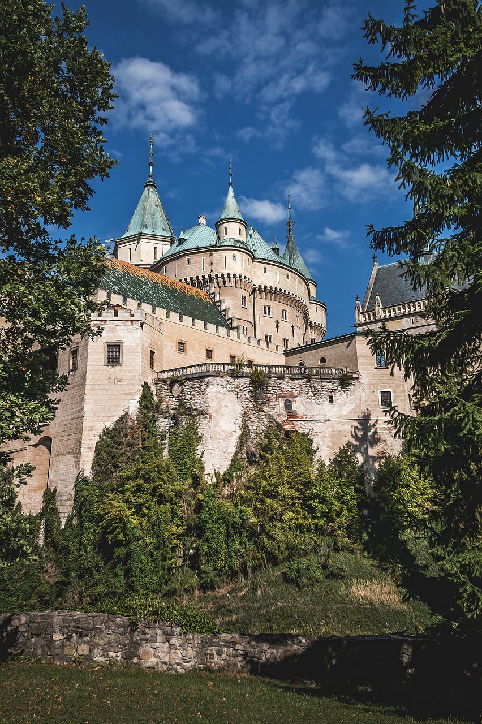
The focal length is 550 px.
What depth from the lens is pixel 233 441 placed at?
89.7 feet

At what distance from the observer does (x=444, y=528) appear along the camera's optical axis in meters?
12.7

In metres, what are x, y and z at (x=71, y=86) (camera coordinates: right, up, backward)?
(-4.40, 7.16, -14.40)

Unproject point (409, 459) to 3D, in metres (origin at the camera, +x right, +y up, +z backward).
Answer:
(7.75, -4.45, -25.44)

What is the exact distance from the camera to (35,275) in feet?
42.4

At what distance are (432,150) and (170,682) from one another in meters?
13.1

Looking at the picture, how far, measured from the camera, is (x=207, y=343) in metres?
36.4

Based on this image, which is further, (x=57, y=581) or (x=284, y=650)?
(x=57, y=581)

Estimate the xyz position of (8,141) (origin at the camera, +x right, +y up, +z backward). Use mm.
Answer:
(-5513, 5231, -13156)

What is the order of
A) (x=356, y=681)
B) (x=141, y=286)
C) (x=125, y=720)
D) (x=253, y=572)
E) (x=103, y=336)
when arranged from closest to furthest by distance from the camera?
1. (x=125, y=720)
2. (x=356, y=681)
3. (x=253, y=572)
4. (x=103, y=336)
5. (x=141, y=286)

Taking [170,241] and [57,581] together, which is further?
[170,241]

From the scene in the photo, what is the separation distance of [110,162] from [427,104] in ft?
25.9

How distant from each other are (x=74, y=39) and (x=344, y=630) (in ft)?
60.7

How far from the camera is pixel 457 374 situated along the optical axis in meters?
12.0

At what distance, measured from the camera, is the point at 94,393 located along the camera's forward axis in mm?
27391

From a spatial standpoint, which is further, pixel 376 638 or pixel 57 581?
pixel 57 581

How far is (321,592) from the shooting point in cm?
2022

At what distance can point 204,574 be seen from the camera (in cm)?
2198

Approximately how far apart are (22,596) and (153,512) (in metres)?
6.26

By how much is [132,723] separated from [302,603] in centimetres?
1057

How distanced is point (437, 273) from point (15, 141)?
33.4ft

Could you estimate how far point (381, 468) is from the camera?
88.7 ft

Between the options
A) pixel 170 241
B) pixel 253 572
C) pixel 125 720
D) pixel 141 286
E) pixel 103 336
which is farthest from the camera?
pixel 170 241
